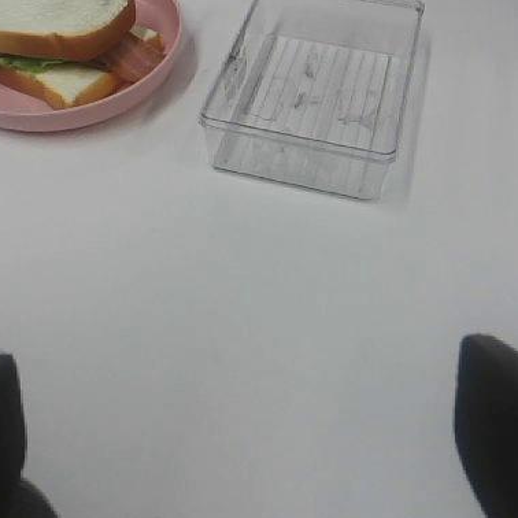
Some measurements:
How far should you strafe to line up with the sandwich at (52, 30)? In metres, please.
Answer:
Left: 0.119 m
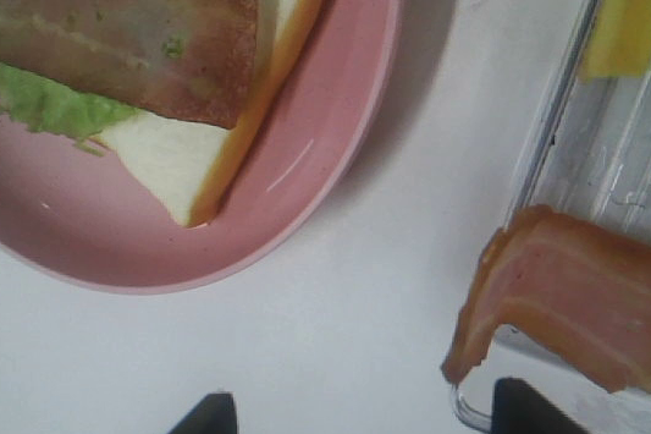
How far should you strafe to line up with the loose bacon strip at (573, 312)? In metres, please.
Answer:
Right: 0.071 m
